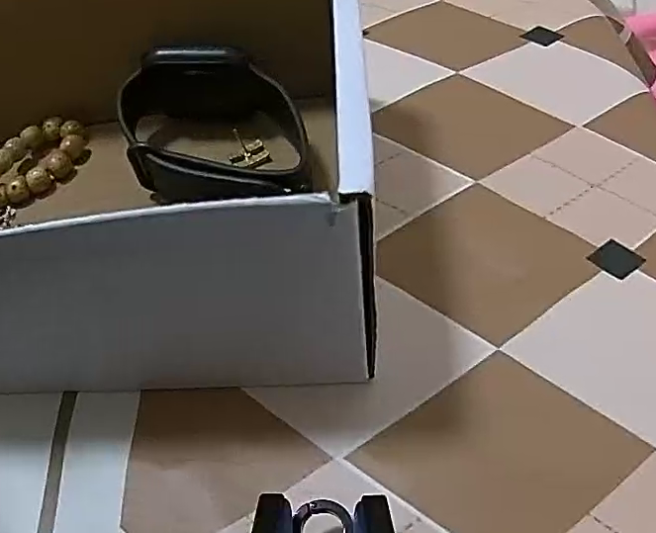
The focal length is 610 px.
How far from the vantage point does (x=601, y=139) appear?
199mm

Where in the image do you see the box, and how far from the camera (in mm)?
(88, 300), 120 mm

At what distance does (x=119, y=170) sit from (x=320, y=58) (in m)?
0.080

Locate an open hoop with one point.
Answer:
(323, 529)

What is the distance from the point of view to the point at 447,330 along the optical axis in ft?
0.526

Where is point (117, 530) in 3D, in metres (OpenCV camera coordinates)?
(-0.053, 0.064, 0.135)

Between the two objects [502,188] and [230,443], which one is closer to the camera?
[230,443]

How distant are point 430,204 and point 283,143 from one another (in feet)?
0.177

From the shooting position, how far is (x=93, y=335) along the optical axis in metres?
0.132

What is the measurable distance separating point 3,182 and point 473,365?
17.5 centimetres

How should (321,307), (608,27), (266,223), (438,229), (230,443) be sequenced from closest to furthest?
(266,223) < (321,307) < (230,443) < (438,229) < (608,27)

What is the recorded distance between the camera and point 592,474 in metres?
0.133

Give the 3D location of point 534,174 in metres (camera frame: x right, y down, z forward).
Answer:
(0.067, -0.032, 0.191)

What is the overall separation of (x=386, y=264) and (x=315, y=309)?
2.19 inches

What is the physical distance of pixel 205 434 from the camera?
149mm

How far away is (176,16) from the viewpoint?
0.189 metres

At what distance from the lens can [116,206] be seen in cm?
19.7

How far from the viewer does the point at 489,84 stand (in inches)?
8.68

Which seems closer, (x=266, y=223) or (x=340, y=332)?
(x=266, y=223)
